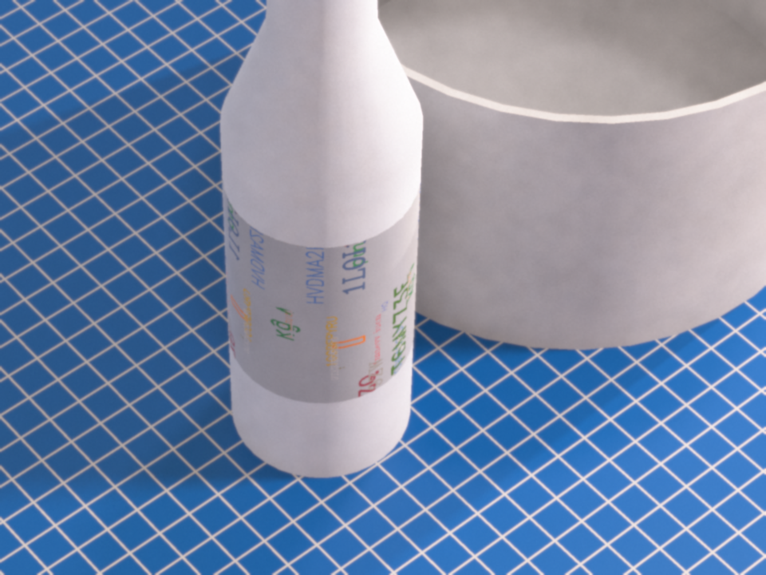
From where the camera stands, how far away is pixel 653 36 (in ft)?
3.237

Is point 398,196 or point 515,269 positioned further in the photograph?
point 515,269

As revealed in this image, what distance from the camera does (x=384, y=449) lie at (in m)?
0.858

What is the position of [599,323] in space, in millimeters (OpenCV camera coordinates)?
(74, 12, 882)

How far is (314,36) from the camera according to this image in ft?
2.368

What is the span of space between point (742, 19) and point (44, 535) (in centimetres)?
34.1

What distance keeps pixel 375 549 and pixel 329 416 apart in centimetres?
4.6

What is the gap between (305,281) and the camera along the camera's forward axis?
30.70 inches

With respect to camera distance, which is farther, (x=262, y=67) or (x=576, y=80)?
(x=576, y=80)

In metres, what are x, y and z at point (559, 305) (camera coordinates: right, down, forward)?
(0.059, 0.006, 0.874)

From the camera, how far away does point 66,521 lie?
842 mm

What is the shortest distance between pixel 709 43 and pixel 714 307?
0.438 feet

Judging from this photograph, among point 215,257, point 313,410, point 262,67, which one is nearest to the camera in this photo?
point 262,67

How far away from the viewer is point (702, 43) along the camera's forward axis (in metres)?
0.985

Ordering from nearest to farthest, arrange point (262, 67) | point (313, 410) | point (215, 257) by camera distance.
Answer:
1. point (262, 67)
2. point (313, 410)
3. point (215, 257)

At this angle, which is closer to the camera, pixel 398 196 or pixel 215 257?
pixel 398 196

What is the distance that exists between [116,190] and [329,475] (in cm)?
14.9

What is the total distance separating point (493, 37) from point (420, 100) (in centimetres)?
17.2

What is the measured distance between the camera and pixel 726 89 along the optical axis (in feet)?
3.180

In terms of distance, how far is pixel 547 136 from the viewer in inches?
31.86

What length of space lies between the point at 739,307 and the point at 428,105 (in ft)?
0.507

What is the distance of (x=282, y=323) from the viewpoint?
0.798m

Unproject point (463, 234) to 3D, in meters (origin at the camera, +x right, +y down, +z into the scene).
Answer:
(0.027, -0.018, 0.857)
